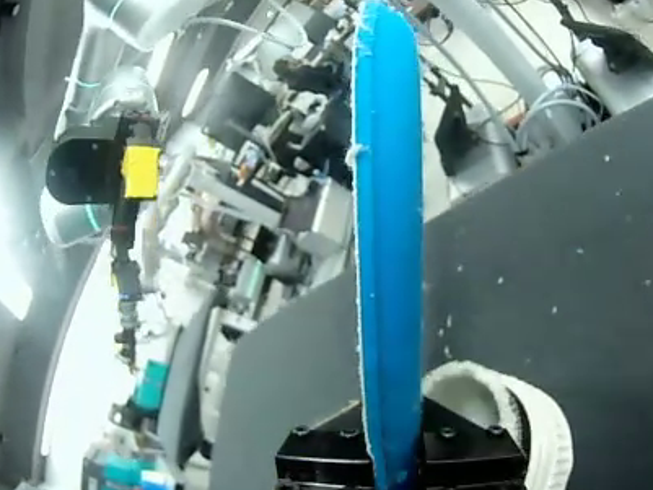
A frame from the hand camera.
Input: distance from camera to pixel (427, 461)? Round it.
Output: 7 centimetres, roughly.
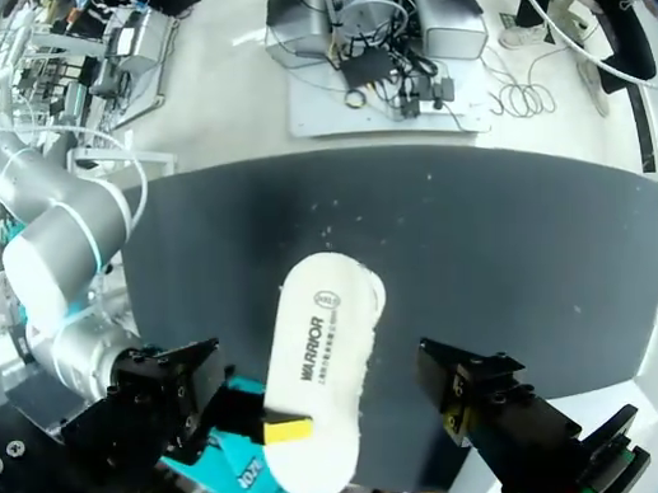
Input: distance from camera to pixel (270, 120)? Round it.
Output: 111 centimetres, roughly.
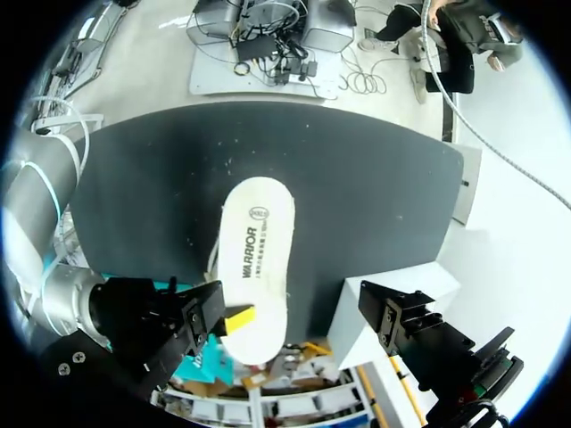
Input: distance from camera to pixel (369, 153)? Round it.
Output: 34 centimetres, roughly.
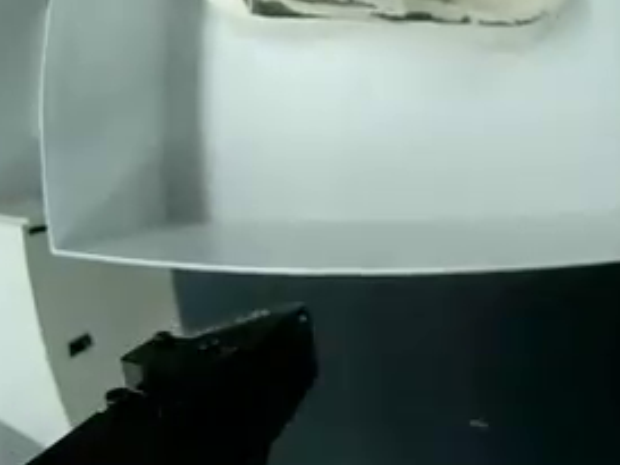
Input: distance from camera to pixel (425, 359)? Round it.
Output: 36 centimetres, roughly.
